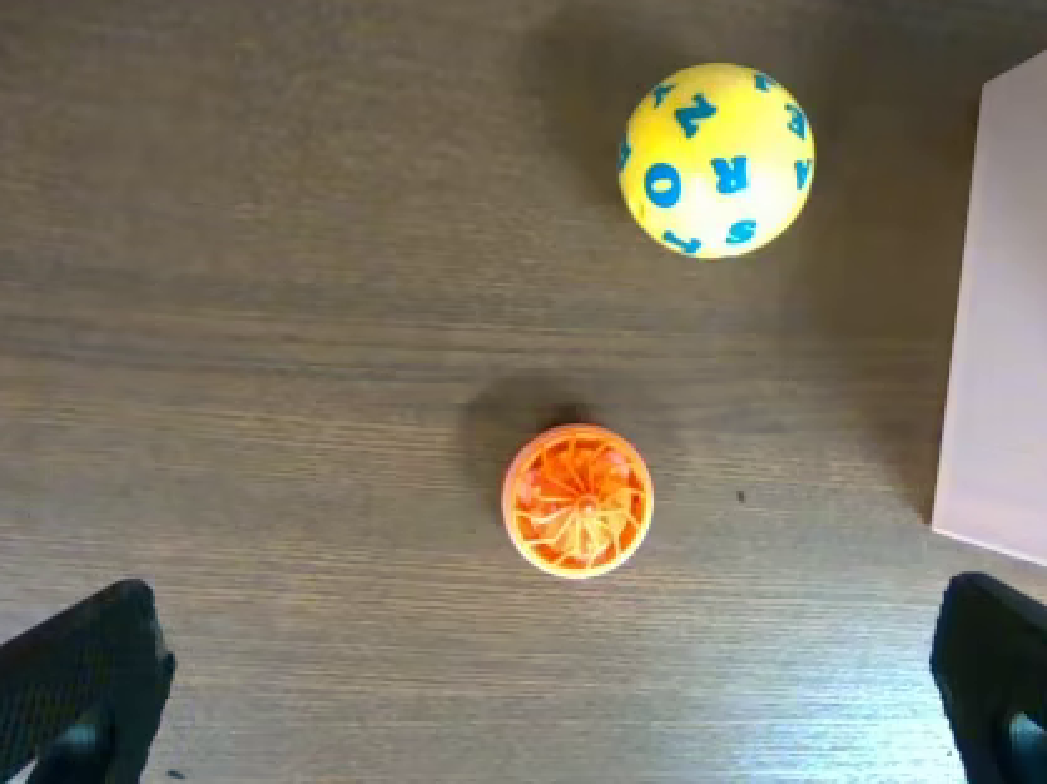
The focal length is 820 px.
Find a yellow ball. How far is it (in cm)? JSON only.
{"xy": [715, 159], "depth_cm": 25.2}
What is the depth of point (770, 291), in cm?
31.8
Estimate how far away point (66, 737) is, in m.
0.078
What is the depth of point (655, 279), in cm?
31.2
